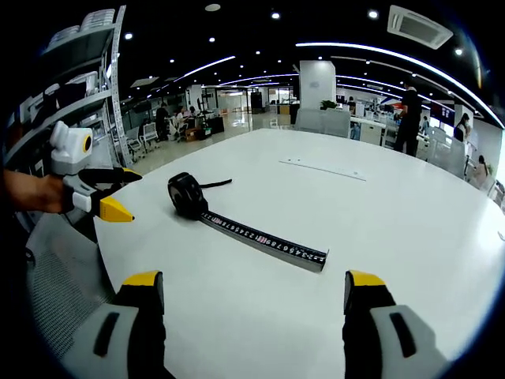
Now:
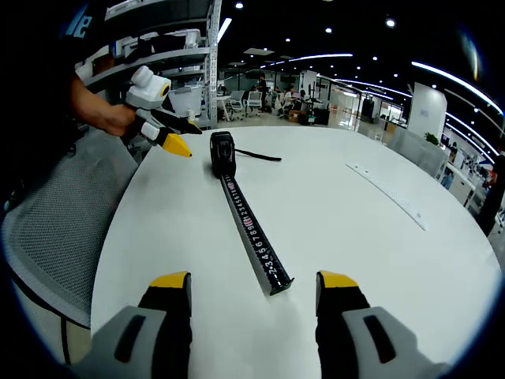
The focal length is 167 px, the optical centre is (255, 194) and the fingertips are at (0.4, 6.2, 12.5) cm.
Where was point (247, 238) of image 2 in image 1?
[273, 250]
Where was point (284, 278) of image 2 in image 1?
[321, 255]
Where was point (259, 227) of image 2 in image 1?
[274, 237]
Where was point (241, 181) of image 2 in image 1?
[219, 212]
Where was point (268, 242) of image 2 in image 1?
[291, 242]
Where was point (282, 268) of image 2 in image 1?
[315, 251]
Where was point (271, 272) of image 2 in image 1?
[311, 257]
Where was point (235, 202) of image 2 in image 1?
[236, 231]
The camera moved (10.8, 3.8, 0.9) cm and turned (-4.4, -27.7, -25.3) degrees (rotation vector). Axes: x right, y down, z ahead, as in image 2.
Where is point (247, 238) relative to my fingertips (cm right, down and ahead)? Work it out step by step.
In image 1: (273, 250)
Lens distortion: small
Without the rotation = (273, 250) rotated by (4.4, 27.7, 25.3) degrees = (333, 265)
Shift in x = 333 - 247 = 86 px
Pixels from centre = 333 - 255 = 78 px
Depth = (focal length · move right - pixels from centre · move ahead) / shift = (167 · 10.8 - 78 · 0.9) / 86 = (1803.6 - 70.2) / 86 = 1733.4 / 86 = 20.2 cm
Right of the camera = (x - centre x) · depth / focal length = (247 - 255) · 20.2 / 167 = -1.0 cm
Down from the camera = (y - centre y) · depth / focal length = (238 - 194) · 20.2 / 167 = 5.3 cm
From the fingertips = (right, down, depth) - fingertips = (-1.0, 5.3, 20.2) - (0.4, 6.2, 12.5) = (-1.4, -0.9, 7.7) cm
If I closed now, would that point be between the fingertips? no
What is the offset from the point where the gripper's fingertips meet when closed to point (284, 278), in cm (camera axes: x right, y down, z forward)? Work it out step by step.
In image 1: (321, 255)
Lens distortion: small
Without the rotation = (321, 255) rotated by (4.4, 27.7, 25.3) degrees = (392, 308)
Shift in x = 392 - 284 = 108 px
Pixels from centre = 392 - 255 = 137 px
Depth = (focal length · move right - pixels from centre · move ahead) / shift = (167 · 10.8 - 137 · 0.9) / 108 = (1803.6 - 123.3) / 108 = 1680.3 / 108 = 15.6 cm
Right of the camera ≈ 3.0 cm
Down from the camera ≈ 8.6 cm
From the fingertips = (right, down, depth) - fingertips = (3.0, 8.6, 15.6) - (0.4, 6.2, 12.5) = (2.6, 2.4, 3.1) cm
If I closed now, would that point be between the fingertips? no
